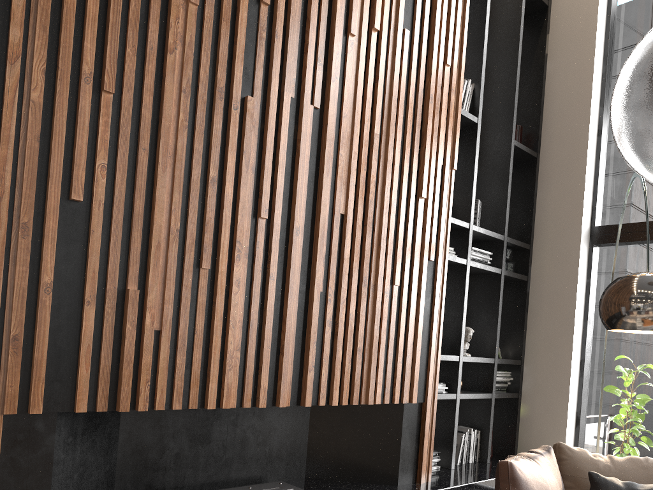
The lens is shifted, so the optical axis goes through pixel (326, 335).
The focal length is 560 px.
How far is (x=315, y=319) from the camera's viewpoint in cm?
303

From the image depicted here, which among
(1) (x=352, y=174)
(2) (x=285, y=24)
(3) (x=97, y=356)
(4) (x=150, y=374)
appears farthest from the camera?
(1) (x=352, y=174)

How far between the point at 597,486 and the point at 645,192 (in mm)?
1495

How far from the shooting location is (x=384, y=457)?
366 centimetres

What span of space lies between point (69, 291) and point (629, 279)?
82.7 inches

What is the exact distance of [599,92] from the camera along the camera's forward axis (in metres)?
4.76

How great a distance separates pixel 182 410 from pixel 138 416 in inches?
9.7

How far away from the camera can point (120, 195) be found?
231 cm

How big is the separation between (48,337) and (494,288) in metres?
3.57

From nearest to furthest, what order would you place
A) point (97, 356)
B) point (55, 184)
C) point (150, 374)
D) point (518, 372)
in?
point (55, 184) → point (97, 356) → point (150, 374) → point (518, 372)

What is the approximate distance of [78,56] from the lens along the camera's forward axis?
219cm

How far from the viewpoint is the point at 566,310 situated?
471 centimetres

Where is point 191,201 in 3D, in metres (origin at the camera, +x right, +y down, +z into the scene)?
(-0.61, -0.61, 2.53)

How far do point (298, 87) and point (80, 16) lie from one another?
3.62ft

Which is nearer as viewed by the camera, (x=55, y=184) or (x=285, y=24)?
(x=55, y=184)

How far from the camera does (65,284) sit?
2.20m

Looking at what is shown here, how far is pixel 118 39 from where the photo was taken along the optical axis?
225 cm

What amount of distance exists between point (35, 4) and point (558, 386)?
14.3 feet

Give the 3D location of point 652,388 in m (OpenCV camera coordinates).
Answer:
(2.59, 0.42, 4.43)

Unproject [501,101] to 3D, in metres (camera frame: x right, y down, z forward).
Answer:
(1.49, -1.99, 4.74)

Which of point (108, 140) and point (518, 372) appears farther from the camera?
point (518, 372)

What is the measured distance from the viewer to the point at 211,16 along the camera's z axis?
100 inches

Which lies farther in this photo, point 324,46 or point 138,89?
point 324,46
